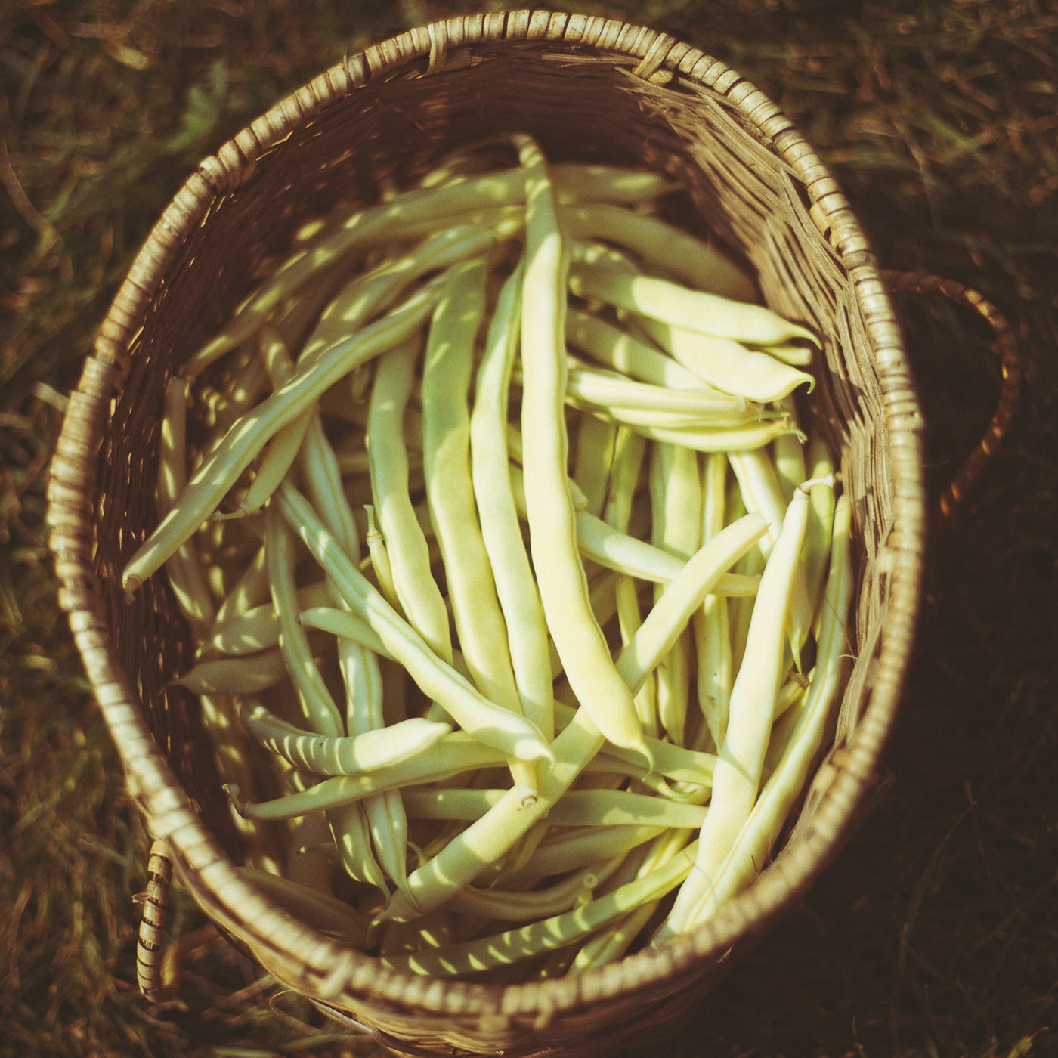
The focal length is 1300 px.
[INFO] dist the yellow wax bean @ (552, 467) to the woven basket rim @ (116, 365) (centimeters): 12.2
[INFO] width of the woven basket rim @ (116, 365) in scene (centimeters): 25.4
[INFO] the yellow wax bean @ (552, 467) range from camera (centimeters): 36.6
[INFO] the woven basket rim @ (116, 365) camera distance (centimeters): 35.3
